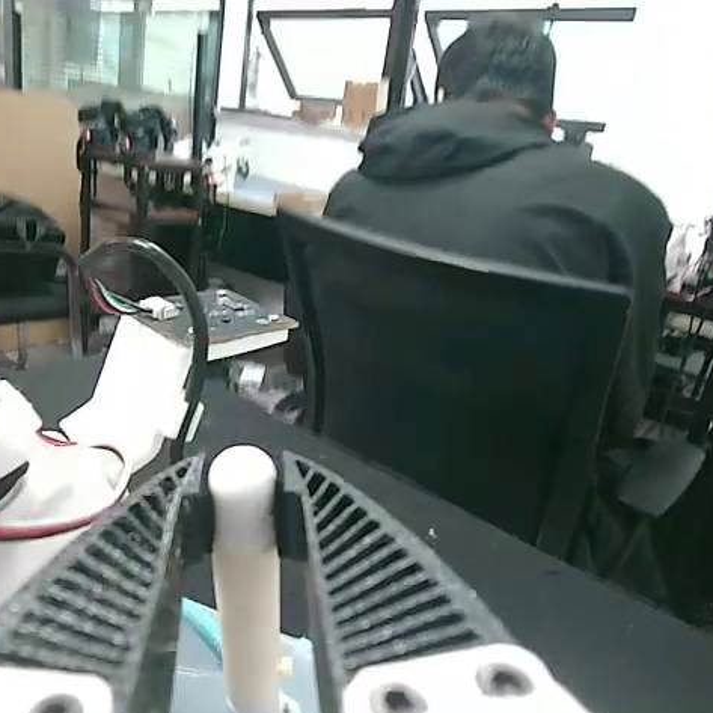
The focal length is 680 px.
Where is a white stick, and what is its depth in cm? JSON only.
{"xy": [244, 573], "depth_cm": 12.5}
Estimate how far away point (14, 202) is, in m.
1.831
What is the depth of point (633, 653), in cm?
40.9
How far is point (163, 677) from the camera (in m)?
0.092
